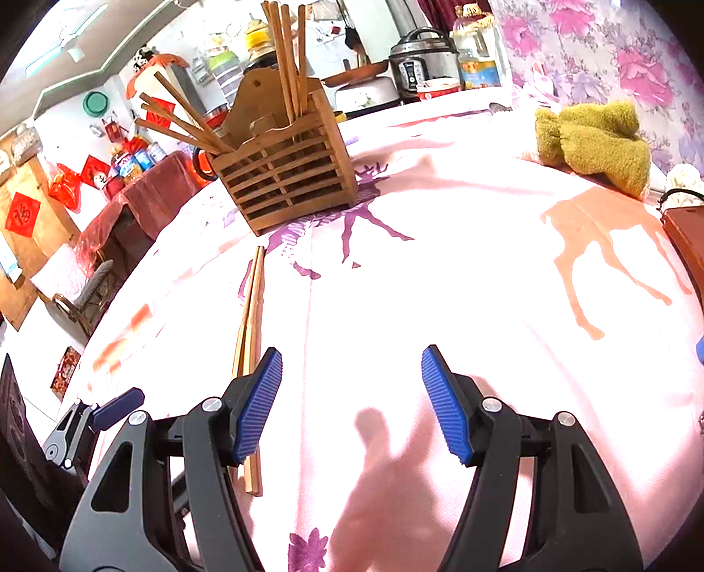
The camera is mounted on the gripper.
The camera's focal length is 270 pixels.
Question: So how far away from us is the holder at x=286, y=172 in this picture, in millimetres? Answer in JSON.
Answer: {"result_mm": 280}

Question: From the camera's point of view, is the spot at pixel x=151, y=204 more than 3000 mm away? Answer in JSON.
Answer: {"result": false}

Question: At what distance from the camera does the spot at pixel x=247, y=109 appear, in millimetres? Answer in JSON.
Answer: {"result_mm": 272}

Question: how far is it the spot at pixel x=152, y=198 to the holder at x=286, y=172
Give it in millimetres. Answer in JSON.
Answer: {"result_mm": 1818}

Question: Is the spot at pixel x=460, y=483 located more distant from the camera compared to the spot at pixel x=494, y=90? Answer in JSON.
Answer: {"result": false}

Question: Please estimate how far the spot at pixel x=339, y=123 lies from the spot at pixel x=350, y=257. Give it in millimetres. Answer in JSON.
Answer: {"result_mm": 539}

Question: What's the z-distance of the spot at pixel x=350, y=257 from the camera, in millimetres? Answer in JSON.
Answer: {"result_mm": 228}

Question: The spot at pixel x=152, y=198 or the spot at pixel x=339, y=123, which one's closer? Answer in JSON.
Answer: {"result": "spot at pixel x=339, y=123"}

